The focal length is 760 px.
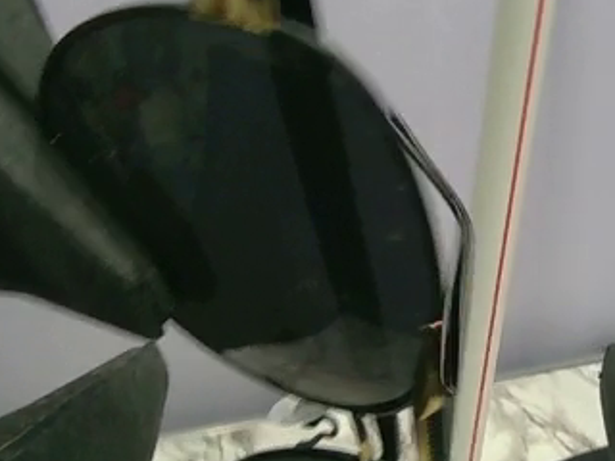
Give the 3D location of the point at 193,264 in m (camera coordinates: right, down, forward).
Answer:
(-0.014, 0.004, 0.100)

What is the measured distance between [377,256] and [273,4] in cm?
2.8

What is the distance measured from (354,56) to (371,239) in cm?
55.6

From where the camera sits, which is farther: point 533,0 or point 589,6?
point 589,6

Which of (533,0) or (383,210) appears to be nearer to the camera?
(383,210)

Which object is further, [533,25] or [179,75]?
[533,25]

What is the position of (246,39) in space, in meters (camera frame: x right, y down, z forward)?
(-0.006, -0.019, 0.076)

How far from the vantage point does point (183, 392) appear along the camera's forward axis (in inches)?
28.01

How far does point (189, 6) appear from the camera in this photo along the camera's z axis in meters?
0.077

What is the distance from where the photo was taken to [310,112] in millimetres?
78

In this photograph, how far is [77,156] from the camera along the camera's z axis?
0.332 ft

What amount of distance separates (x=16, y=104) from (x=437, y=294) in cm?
6.1

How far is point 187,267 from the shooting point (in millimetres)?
101

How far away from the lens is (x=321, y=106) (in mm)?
77

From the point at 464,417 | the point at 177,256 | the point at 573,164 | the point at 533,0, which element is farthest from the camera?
the point at 573,164

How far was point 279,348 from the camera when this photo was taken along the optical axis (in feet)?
0.332

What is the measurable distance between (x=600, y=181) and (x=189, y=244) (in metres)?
0.719

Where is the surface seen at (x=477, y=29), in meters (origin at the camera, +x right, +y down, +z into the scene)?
(0.145, -0.171, 0.638)

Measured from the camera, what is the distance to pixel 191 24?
7.8 cm

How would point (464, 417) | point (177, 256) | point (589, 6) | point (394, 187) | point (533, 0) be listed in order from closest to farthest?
point (394, 187) < point (177, 256) < point (533, 0) < point (464, 417) < point (589, 6)

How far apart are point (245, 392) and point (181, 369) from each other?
0.067m

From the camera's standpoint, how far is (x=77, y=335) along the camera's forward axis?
66.6 centimetres

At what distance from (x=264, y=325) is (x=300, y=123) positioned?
0.031 meters
